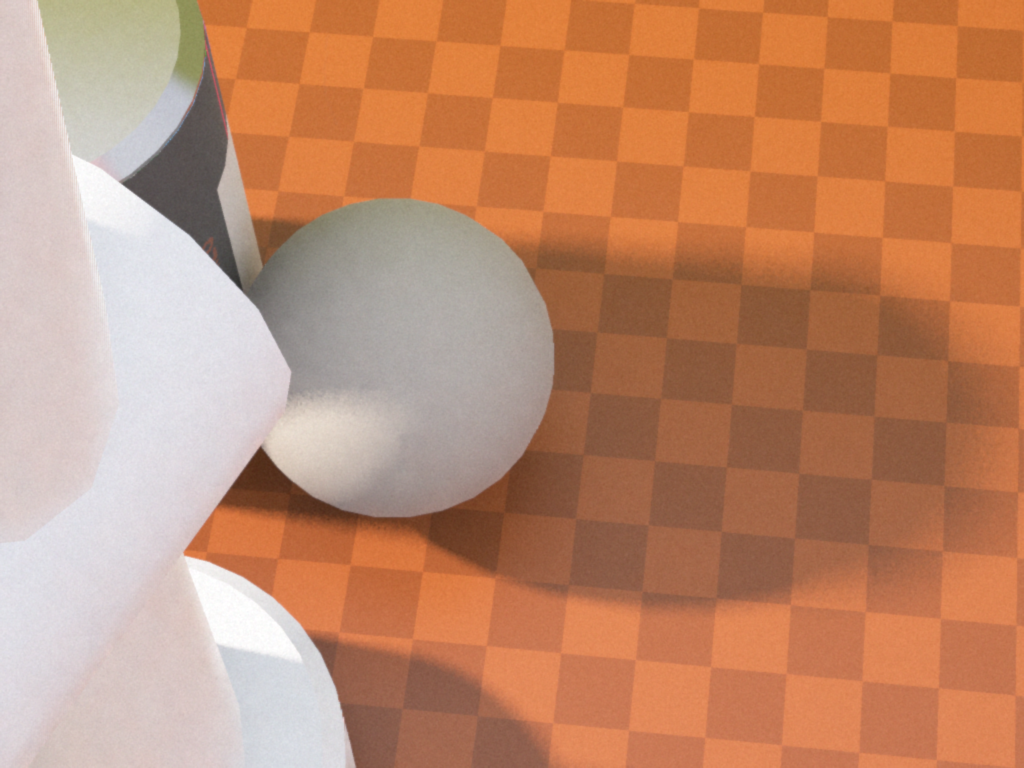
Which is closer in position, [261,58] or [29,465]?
[29,465]

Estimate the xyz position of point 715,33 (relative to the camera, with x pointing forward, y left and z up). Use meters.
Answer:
(0.571, -0.050, 0.085)

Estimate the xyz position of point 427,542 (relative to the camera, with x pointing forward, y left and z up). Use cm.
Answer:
(50.6, 1.8, -3.4)

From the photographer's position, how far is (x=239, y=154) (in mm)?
558

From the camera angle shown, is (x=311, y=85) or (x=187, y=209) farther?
(x=311, y=85)

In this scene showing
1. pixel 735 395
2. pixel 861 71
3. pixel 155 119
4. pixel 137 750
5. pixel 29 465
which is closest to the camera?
pixel 29 465

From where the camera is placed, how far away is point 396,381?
457mm

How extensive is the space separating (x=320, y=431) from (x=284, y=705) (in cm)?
5.4

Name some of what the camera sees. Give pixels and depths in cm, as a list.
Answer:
- ball (403, 356): 45.7 cm

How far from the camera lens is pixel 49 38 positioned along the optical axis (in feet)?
1.44

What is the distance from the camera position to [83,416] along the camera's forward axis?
305 millimetres

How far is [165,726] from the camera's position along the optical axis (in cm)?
39.2

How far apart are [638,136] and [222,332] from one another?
24.1 cm

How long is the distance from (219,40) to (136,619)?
24.8 centimetres

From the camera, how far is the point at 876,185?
0.55 meters

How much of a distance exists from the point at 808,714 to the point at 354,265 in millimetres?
132

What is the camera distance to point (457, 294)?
1.517 ft

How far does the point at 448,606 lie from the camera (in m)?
0.50
